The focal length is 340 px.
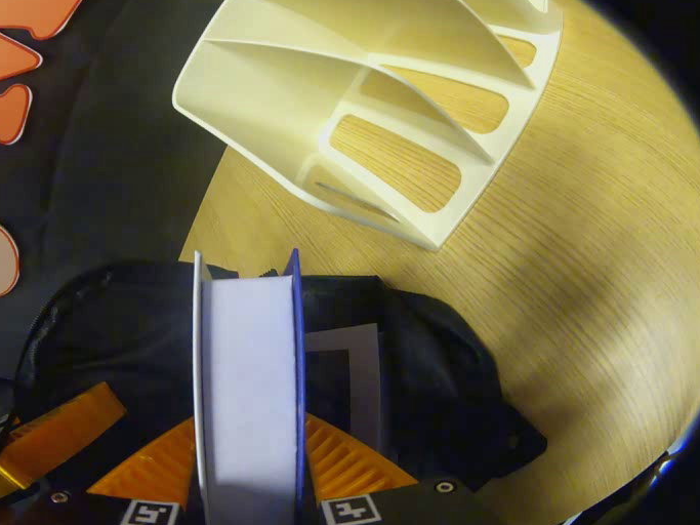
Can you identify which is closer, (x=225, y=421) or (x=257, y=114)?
(x=225, y=421)

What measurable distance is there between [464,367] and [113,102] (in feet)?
1.948

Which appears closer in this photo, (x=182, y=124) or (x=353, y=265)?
(x=353, y=265)

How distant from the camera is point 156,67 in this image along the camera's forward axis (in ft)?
1.205

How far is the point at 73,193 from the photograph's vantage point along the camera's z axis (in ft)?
1.329

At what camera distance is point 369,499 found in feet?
0.216

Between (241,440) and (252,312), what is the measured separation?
52mm

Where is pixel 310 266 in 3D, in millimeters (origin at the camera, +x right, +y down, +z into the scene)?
(-44, 5, 363)

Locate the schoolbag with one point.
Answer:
(452, 397)

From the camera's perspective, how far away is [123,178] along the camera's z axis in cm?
46.2

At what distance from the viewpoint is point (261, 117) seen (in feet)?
1.040

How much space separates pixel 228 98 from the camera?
0.933 feet

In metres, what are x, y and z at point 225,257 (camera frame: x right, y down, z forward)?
(-0.201, -0.010, 0.505)

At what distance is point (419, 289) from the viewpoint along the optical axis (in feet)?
0.879

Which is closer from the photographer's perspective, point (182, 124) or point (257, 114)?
point (257, 114)

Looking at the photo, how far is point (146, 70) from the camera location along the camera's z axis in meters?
0.359

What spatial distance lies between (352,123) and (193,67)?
18.4 cm

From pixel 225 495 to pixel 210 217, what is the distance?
57.4 centimetres

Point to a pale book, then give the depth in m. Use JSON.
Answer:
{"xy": [253, 438], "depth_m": 0.091}
